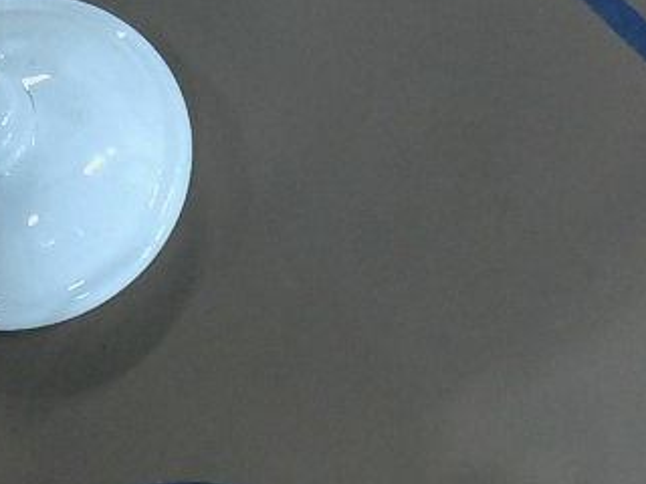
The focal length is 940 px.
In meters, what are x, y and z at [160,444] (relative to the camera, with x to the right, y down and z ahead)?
(-0.049, 0.061, 0.279)

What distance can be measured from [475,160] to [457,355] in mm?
62

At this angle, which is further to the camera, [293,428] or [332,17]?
[332,17]

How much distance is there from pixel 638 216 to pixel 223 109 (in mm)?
134

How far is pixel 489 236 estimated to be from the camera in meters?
0.29

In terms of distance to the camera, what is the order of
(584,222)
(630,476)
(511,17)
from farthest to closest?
(511,17), (584,222), (630,476)

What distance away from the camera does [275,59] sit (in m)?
0.31

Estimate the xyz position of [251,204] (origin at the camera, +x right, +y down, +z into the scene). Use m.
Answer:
(-0.022, -0.011, 0.296)

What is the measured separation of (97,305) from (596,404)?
0.15m

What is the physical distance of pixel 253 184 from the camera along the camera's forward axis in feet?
0.98

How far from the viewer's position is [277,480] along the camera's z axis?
273mm

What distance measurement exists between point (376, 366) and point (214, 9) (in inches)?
5.06

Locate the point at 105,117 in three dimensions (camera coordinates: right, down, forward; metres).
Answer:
(-0.063, -0.036, 0.282)

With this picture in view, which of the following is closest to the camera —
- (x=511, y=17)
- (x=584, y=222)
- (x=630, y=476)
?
(x=630, y=476)

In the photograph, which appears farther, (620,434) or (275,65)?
(275,65)

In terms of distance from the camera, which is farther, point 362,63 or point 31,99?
point 362,63

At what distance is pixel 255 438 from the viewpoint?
27.7 cm

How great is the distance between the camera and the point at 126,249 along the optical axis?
280 millimetres

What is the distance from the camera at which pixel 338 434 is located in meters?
0.28

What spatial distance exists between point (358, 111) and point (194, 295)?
0.253 feet

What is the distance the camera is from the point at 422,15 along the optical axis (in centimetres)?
30.7

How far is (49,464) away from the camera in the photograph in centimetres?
28.0

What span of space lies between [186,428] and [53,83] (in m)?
0.11
